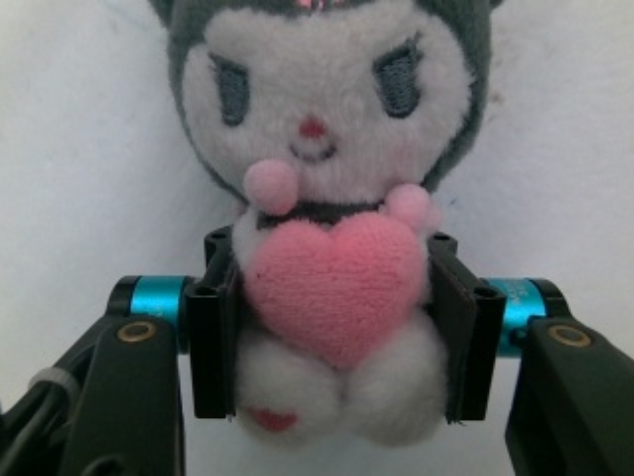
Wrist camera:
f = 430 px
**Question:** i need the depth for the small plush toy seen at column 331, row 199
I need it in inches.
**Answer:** 3.1 inches, roughly.

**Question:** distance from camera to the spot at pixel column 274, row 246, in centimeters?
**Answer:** The spot at pixel column 274, row 246 sits about 7.4 centimeters away.

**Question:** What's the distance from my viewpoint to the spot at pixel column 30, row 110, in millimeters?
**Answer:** Maybe 137 millimeters.

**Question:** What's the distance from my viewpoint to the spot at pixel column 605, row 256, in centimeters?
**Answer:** It's roughly 12.5 centimeters from the lens.

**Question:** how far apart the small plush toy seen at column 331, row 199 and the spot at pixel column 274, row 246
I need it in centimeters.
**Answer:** Roughly 1.4 centimeters in a straight line.

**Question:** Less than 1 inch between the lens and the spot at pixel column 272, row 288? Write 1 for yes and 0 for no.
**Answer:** 0

